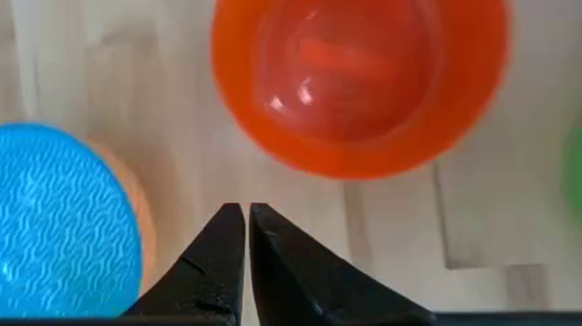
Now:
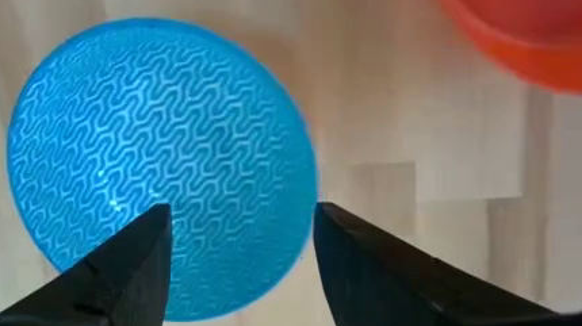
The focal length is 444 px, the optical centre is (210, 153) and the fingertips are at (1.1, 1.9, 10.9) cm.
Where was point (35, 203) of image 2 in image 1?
out of view
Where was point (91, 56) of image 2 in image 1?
out of view
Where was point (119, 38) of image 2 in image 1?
[13, 137]
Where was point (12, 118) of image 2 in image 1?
out of view
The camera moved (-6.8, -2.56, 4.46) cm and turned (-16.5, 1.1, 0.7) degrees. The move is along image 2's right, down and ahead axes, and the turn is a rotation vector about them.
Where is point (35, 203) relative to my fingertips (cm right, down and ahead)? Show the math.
Same point in image 1: out of view, so can't triangulate
Depth ≈ 16.7 cm
Right of the camera = (x - centre x) · depth / focal length = (35 - 210) · 16.7 / 444 = -6.6 cm
Down from the camera = (y - centre y) · depth / focal length = (203 - 153) · 16.7 / 444 = 1.9 cm
Offset = (right, down, depth) - fingertips = (-6.6, 1.9, 16.7) - (1.1, 1.9, 10.9) = (-7.7, 0.0, 5.8) cm
If I closed now, would that point be between the fingertips? no
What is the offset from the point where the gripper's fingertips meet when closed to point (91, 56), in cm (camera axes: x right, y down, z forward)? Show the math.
Same point in image 1: out of view, so can't triangulate
Depth ≈ 14.9 cm
Right of the camera = (x - centre x) · depth / focal length = (91 - 210) · 14.9 / 444 = -4.0 cm
Down from the camera = (y - centre y) · depth / focal length = (56 - 153) · 14.9 / 444 = -3.3 cm
Offset = (right, down, depth) - fingertips = (-4.0, -3.3, 14.9) - (1.1, 1.9, 10.9) = (-5.1, -5.2, 4.0) cm
If I closed now, would that point be between the fingertips? no
